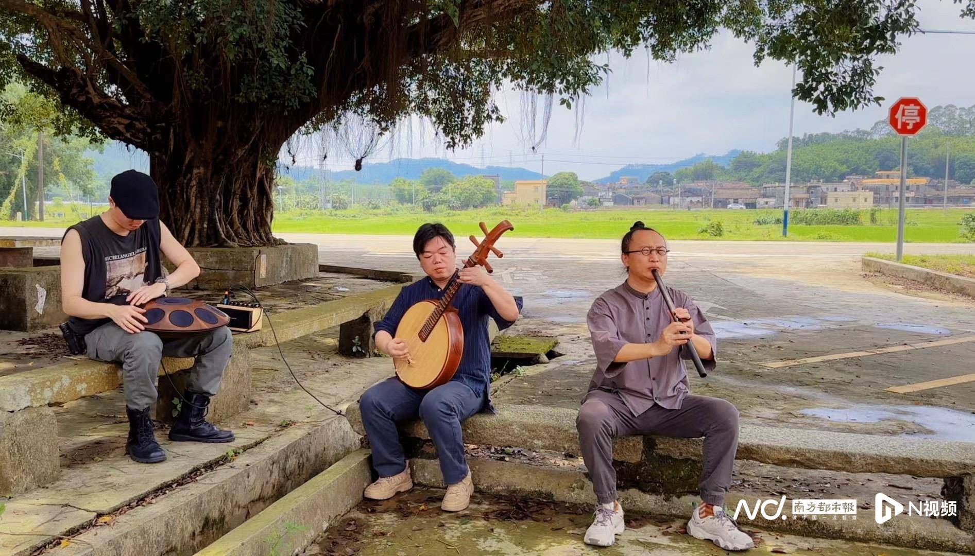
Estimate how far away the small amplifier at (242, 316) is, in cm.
461.3
